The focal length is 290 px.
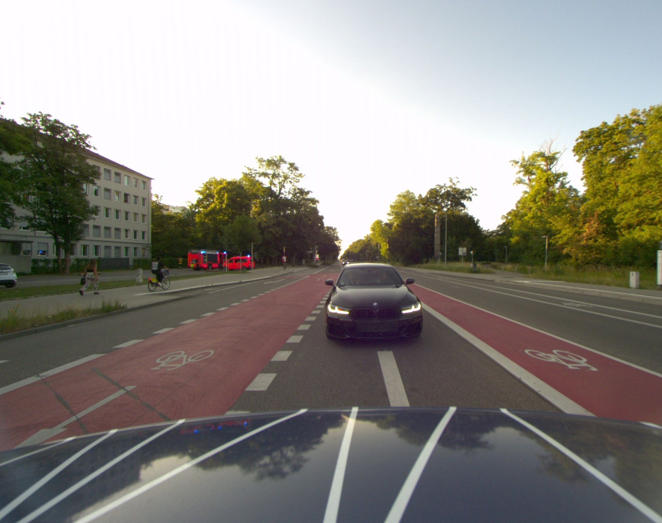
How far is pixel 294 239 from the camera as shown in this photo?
58.4 meters

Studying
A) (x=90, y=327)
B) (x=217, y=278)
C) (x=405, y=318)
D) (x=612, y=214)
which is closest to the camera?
(x=405, y=318)

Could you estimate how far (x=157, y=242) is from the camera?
223ft

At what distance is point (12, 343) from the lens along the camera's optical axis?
6.96 m

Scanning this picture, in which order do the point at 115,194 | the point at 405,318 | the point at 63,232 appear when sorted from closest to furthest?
the point at 405,318 < the point at 63,232 < the point at 115,194

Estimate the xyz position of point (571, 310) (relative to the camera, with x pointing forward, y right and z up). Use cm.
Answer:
(930, 838, -169)

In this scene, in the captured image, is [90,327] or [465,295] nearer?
[90,327]

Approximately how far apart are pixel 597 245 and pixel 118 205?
6899 centimetres

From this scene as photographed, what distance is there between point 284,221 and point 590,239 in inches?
1737

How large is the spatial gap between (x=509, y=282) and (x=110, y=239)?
59.7 meters

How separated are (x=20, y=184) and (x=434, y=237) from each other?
62502 mm

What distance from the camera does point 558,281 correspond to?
21.3 metres

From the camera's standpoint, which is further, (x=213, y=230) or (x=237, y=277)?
(x=213, y=230)

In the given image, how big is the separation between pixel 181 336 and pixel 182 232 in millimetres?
70125

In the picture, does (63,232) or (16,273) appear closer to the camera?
(16,273)

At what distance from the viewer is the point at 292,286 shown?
1901cm

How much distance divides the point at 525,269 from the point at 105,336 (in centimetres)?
4755

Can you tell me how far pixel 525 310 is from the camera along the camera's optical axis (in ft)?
29.9

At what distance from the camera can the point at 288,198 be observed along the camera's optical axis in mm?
56325

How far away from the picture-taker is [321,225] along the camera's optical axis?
57.7m

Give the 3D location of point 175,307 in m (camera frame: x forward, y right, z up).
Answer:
(11.54, -5.80, -1.77)

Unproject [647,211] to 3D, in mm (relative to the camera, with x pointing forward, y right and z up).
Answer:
(23400, 28371, 4510)

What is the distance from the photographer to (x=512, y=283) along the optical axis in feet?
66.3
